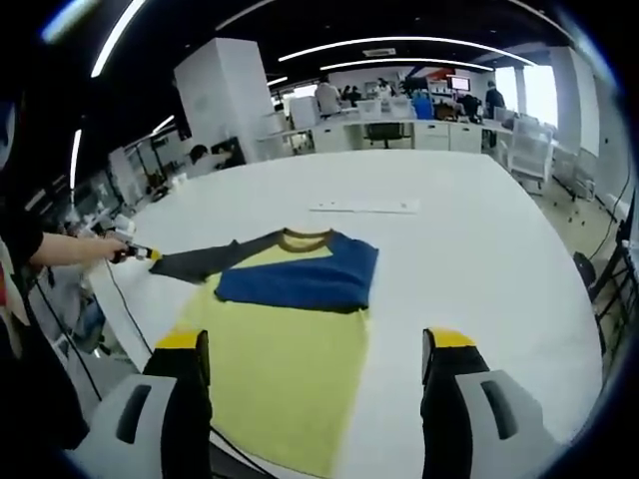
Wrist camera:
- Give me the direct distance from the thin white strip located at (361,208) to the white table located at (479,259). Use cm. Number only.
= 32.3
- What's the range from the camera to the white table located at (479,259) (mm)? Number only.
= 313
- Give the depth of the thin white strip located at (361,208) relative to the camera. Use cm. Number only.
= 54.4
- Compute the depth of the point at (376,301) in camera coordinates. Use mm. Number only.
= 313
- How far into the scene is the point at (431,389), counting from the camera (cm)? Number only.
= 6.0
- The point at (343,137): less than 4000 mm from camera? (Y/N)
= Y.
